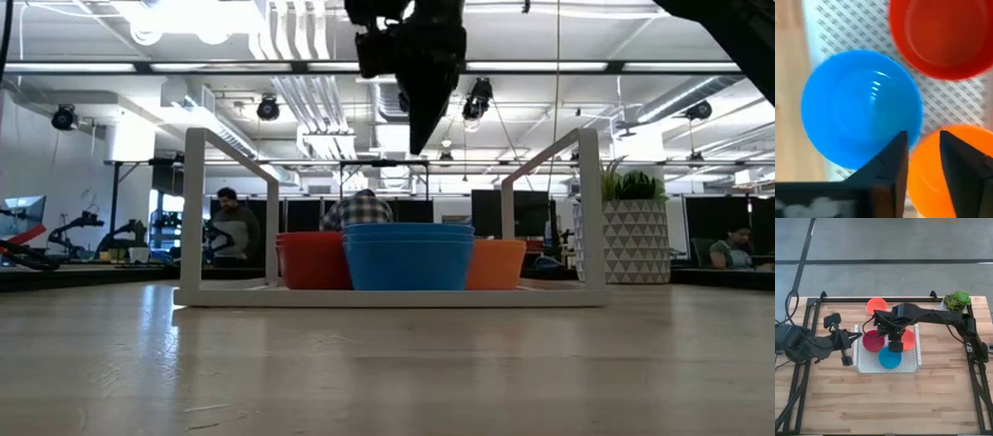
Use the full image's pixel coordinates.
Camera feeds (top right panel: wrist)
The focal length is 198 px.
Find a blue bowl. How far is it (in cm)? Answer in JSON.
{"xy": [859, 106], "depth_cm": 24.2}
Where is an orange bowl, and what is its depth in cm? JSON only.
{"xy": [927, 171], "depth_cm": 25.3}
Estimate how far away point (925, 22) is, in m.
0.227
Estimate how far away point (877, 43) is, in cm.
23.7
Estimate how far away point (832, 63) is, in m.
0.200
